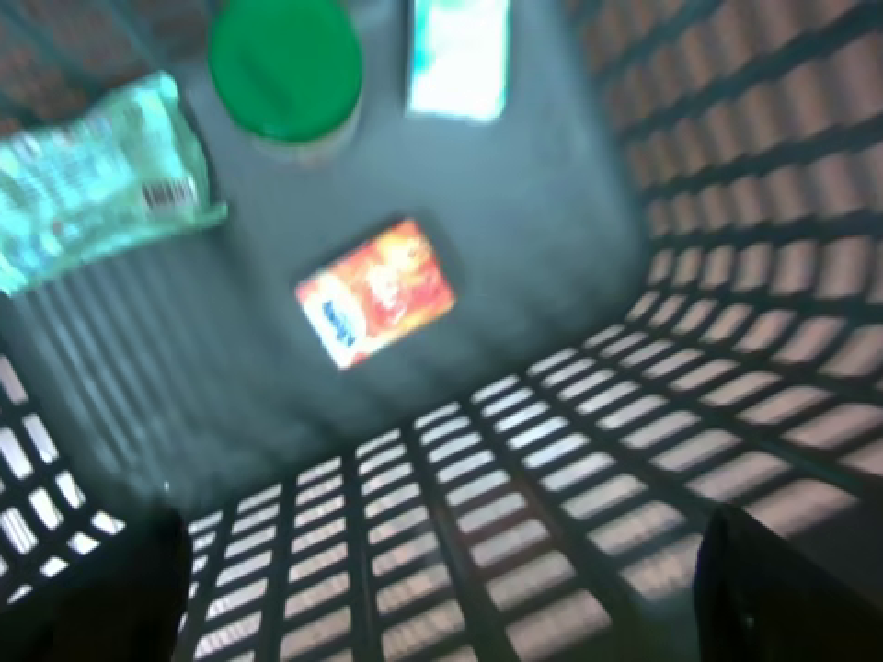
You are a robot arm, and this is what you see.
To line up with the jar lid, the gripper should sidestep left.
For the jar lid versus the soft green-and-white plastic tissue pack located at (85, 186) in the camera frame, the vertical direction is up.
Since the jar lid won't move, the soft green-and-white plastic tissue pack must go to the right in the image to meet it.
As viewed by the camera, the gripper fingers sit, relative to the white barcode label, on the right.
